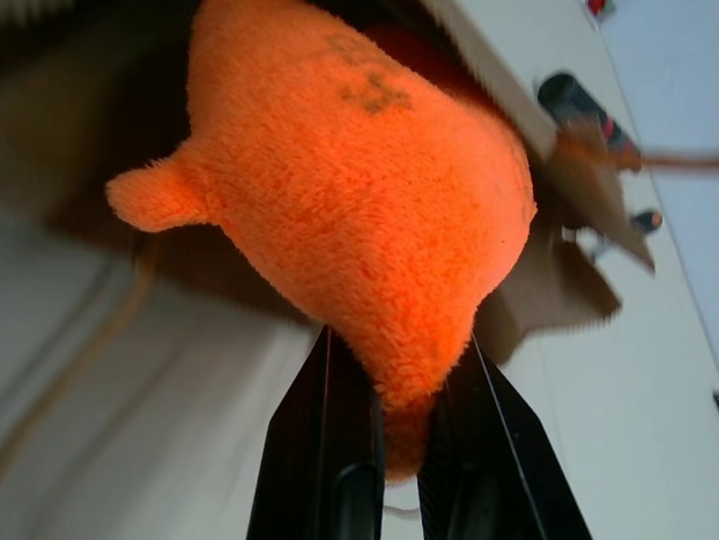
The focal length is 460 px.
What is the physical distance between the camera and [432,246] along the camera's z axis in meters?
0.068

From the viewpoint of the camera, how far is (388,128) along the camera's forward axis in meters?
0.076

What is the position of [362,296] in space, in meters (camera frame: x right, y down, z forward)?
(0.000, 0.004, 0.064)

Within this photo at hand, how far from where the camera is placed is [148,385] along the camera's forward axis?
0.476ft

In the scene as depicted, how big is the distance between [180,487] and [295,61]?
0.435ft

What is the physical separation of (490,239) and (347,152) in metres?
0.028

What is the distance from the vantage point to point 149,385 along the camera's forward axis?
0.476ft

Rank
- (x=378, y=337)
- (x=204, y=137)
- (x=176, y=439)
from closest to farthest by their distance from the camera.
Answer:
(x=378, y=337), (x=204, y=137), (x=176, y=439)

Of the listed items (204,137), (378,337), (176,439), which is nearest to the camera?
(378,337)

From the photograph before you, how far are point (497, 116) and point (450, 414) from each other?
72mm

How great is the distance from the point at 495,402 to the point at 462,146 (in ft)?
0.140

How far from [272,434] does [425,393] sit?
0.022 m

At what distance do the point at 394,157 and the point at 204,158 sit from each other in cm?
3.7

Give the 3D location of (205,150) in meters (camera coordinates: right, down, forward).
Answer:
(-0.029, -0.023, 0.086)

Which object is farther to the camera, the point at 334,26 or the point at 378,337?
the point at 334,26

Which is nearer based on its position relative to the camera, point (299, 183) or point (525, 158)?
point (299, 183)

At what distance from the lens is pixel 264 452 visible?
0.060 metres

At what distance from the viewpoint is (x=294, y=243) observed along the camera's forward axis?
0.239 ft

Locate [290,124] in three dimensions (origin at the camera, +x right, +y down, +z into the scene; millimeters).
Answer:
(-12, -25, 79)

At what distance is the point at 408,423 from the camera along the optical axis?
0.217ft

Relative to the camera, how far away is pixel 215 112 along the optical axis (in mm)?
88

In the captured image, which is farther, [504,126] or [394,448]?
[504,126]

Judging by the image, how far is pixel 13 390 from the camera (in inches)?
4.82
